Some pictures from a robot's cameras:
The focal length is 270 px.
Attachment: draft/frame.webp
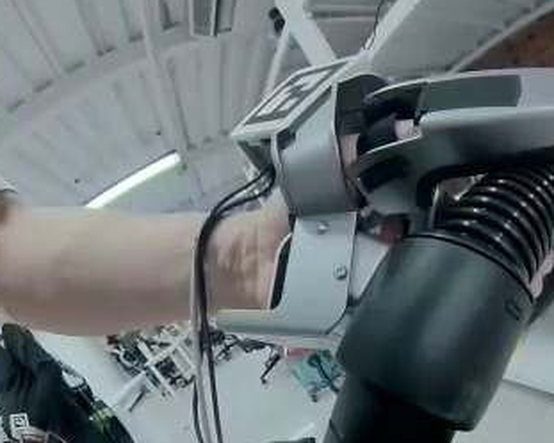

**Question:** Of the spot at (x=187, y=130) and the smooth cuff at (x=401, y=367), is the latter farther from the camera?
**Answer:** No.

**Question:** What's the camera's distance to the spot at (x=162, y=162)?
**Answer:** 3.10m.

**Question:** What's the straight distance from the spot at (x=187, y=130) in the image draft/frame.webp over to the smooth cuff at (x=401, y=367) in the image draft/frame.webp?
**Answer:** 3.84m.

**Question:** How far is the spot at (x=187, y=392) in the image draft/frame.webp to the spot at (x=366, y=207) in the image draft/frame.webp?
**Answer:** 4.61m.

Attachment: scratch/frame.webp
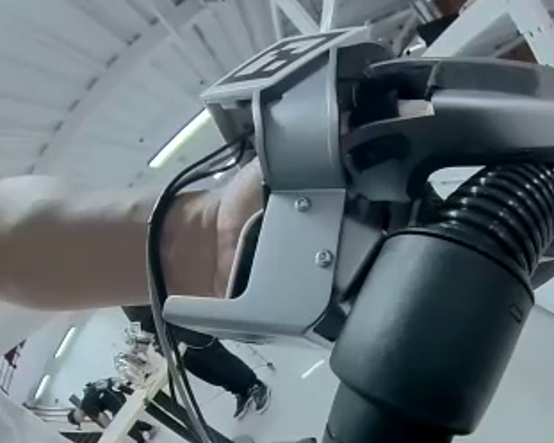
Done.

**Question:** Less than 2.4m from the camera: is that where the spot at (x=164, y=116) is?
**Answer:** No.

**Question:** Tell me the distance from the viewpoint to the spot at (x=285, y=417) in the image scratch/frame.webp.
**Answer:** 1.48m.

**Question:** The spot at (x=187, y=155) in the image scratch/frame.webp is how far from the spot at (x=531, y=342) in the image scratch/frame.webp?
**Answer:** 5.49m.

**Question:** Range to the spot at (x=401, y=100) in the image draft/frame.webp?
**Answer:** 0.11m.

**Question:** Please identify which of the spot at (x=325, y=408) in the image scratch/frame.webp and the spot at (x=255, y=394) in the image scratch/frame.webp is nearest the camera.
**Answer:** The spot at (x=325, y=408) in the image scratch/frame.webp.

